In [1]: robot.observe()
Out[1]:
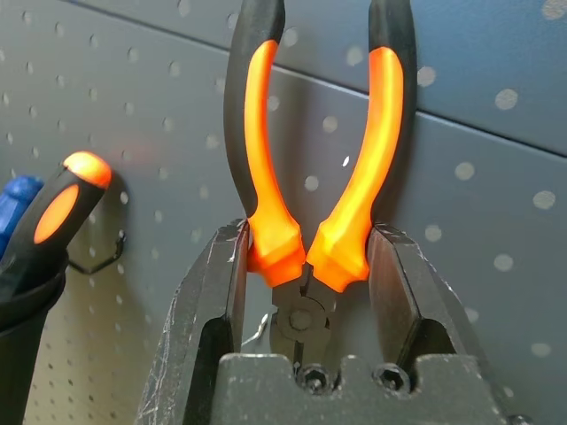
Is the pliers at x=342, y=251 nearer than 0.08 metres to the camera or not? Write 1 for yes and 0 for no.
0
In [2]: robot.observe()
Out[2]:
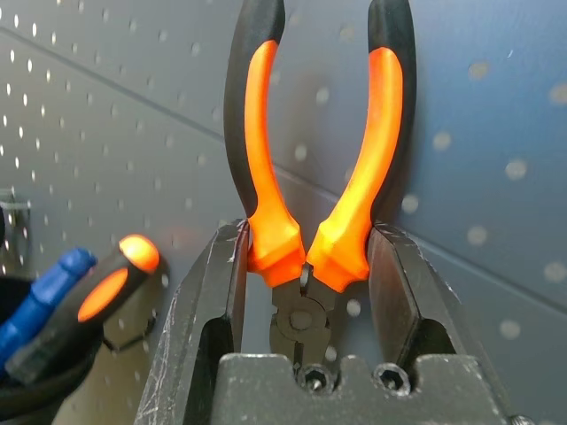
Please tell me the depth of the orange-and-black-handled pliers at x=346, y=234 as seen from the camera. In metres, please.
0.133
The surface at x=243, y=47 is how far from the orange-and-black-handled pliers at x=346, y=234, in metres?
0.076
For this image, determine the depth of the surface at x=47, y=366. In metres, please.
0.174
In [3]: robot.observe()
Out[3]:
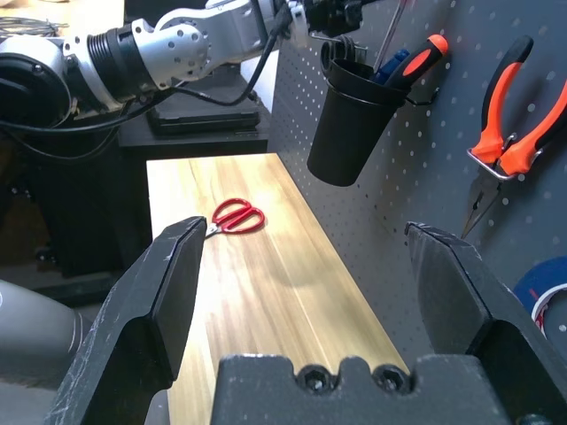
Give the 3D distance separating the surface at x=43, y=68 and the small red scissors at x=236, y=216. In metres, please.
0.399
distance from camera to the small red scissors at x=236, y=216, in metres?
0.639
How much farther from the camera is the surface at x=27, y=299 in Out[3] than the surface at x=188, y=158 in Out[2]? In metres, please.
0.244
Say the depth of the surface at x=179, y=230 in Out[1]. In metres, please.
0.187
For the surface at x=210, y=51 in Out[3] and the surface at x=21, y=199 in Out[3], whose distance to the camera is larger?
surface at x=21, y=199 in Out[3]
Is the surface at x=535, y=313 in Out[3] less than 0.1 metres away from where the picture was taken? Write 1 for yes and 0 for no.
0
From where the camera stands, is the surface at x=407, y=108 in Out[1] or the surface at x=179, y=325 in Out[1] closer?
surface at x=179, y=325 in Out[1]
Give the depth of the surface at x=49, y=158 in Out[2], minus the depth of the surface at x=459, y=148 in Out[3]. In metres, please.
-0.078
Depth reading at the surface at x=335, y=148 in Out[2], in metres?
0.146
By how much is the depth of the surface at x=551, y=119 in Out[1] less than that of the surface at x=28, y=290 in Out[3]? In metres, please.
0.349
